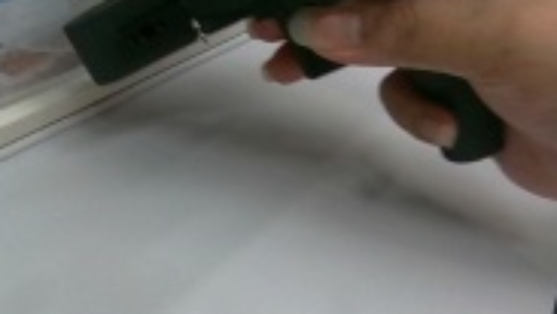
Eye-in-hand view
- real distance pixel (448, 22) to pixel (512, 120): 0.040 m.
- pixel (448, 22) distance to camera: 0.201 m.
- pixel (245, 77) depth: 0.323 m.
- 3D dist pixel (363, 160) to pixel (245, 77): 0.072 m.
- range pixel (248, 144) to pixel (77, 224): 0.089 m.
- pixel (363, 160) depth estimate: 0.295 m.
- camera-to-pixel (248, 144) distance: 0.280 m.
